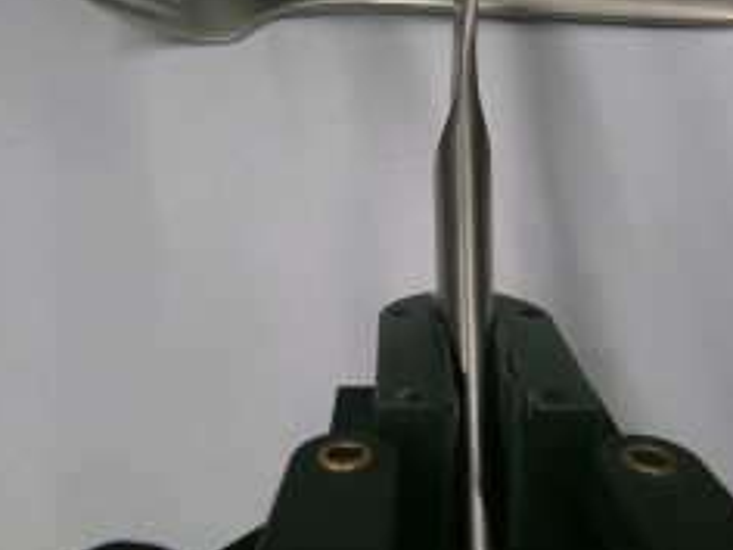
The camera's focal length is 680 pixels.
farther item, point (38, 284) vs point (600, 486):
point (38, 284)
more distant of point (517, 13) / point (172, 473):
point (517, 13)
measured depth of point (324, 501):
63mm
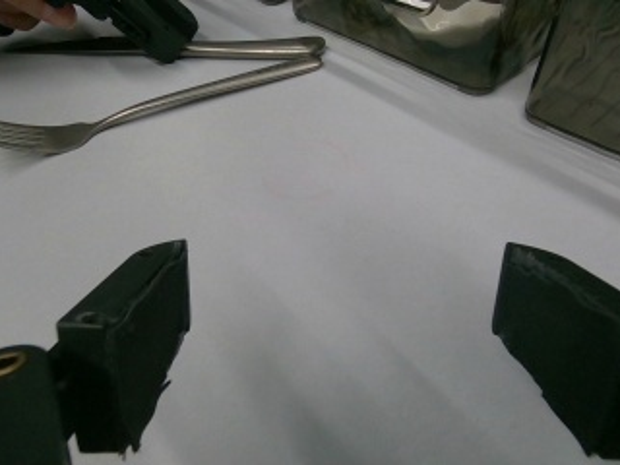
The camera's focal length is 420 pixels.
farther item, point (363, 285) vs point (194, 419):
point (363, 285)
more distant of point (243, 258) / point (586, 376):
point (243, 258)
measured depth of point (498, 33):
188mm
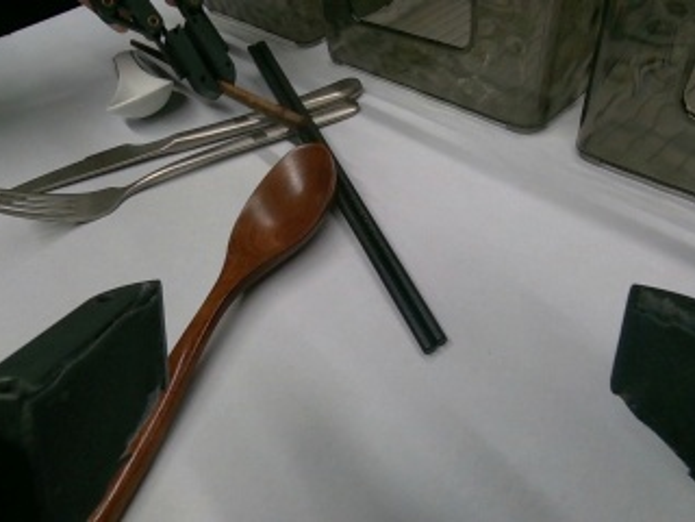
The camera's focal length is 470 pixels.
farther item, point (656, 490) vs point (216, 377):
point (216, 377)
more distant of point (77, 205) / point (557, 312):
point (77, 205)
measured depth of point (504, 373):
144mm
